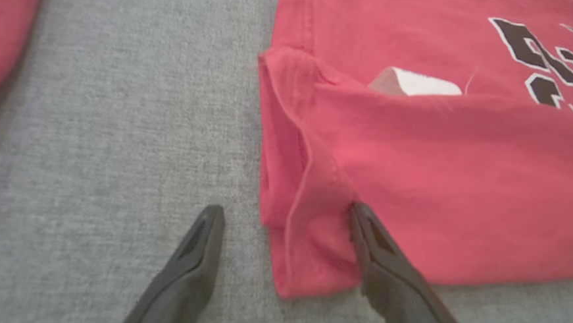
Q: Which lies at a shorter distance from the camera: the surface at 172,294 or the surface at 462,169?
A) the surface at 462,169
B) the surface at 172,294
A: B
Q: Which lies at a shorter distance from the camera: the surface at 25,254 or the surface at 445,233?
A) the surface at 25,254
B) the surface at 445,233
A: A
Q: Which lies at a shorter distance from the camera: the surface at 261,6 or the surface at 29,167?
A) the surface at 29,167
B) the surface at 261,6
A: A
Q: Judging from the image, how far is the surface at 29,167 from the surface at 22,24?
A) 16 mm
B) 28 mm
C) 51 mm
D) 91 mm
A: C
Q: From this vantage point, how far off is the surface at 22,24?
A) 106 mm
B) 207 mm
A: A
